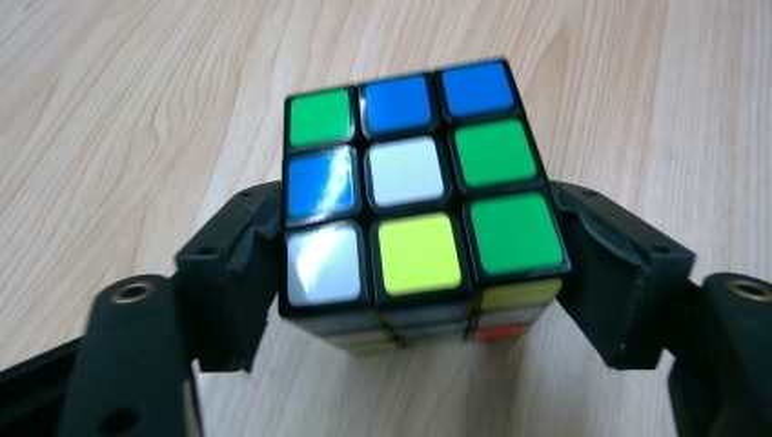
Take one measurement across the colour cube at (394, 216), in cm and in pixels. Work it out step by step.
Physical size ≈ 5.4 cm
Edges: (285, 236), (548, 190)
Apparent size = √((548 - 285)² + (236 - 190)²) = 267 px
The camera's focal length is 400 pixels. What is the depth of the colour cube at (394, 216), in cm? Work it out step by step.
Depth = focal length · physical size / apparent size = 400 · 5.4 / 267 = 8.1 cm
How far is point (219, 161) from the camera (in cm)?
16.4
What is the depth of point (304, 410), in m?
0.119
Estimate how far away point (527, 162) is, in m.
0.082
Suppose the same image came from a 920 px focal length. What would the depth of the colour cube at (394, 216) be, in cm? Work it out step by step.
Depth = focal length · physical size / apparent size = 920 · 5.4 / 267 = 18.6 cm
